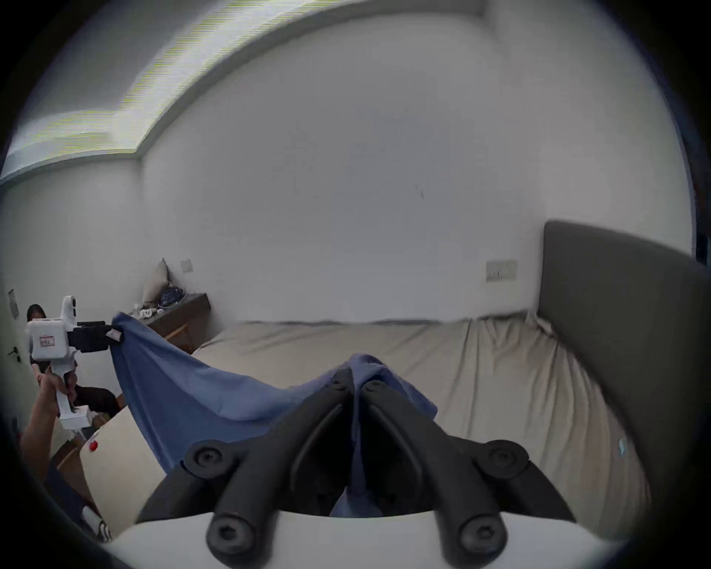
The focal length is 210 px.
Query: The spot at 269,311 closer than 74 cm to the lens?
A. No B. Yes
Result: A
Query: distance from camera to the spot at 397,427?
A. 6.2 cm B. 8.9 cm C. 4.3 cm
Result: A
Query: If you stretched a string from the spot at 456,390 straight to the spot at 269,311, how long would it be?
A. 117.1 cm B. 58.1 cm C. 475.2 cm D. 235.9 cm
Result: A
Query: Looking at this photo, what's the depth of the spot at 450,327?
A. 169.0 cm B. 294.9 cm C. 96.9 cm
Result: C
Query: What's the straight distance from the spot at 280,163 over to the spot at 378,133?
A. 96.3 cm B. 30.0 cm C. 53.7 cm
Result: C
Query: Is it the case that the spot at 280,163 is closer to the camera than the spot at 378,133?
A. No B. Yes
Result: A
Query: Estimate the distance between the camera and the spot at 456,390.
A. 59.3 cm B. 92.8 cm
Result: A
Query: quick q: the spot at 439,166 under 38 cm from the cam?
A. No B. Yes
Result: A
